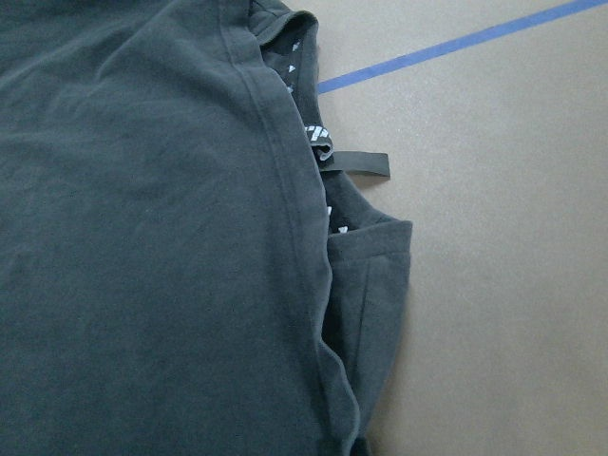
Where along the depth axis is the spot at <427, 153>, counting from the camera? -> 248 mm.
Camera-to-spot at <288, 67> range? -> 299 mm.
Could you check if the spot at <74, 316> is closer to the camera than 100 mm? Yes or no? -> No.
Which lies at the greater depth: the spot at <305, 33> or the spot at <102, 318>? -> The spot at <305, 33>.
